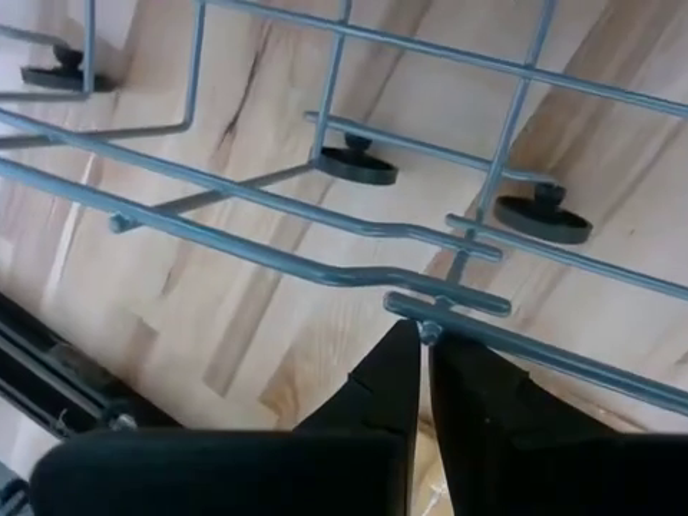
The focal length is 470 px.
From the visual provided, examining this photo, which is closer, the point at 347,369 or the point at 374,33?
the point at 374,33

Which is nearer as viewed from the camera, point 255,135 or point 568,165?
point 568,165

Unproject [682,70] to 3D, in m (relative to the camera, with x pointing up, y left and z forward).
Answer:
(0.082, -0.148, 0.191)

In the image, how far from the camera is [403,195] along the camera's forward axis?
25.1 centimetres

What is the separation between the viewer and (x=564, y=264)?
230 millimetres

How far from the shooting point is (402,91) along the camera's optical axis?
23.7 cm

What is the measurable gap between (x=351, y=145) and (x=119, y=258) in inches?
7.61

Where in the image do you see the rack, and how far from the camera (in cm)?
(426,330), 9.5 cm

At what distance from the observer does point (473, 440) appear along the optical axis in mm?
67

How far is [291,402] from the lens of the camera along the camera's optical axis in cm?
31.9

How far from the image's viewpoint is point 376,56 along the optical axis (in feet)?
0.78

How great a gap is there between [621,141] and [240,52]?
8.01 inches

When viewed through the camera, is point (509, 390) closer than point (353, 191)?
Yes

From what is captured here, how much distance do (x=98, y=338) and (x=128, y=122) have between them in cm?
17.0

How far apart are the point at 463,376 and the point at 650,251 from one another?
0.19m

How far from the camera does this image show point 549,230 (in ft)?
0.68

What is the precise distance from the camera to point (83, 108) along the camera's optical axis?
0.31m

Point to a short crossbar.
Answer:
(447, 303)

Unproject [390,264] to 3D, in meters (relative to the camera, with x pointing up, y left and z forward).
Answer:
(-0.004, -0.027, 0.265)
